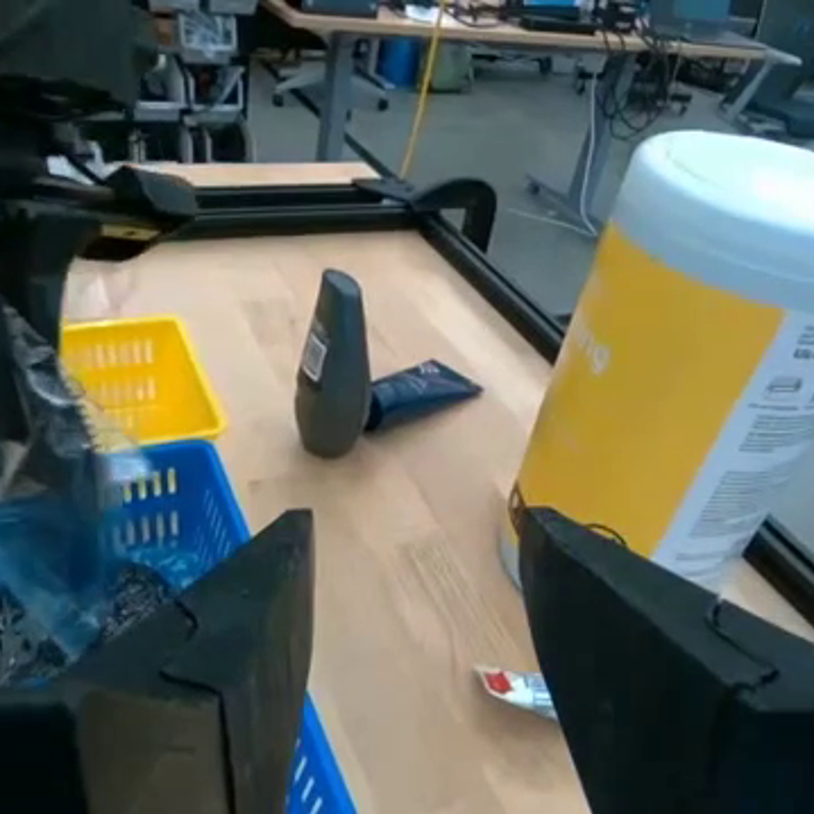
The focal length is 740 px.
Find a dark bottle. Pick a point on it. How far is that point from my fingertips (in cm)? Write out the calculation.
Where the fingertips would meet: at (413, 539), depth ~ 10.9 cm
Dark bottle: at (332, 382), depth ~ 39.8 cm
Forward = object depth - fingertip depth = 39.8 - 10.9 = 28.9 cm
Right of the fingertips ~ -1.6 cm
Down from the fingertips ~ -3.6 cm
Straight-line distance = sqrt(forward**2 + right**2 + down**2) = sqrt(28.9**2 + (-1.6)**2 + (-3.6)**2) = 29.2 cm
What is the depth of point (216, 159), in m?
2.35
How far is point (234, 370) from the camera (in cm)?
49.7
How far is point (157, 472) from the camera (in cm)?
33.7
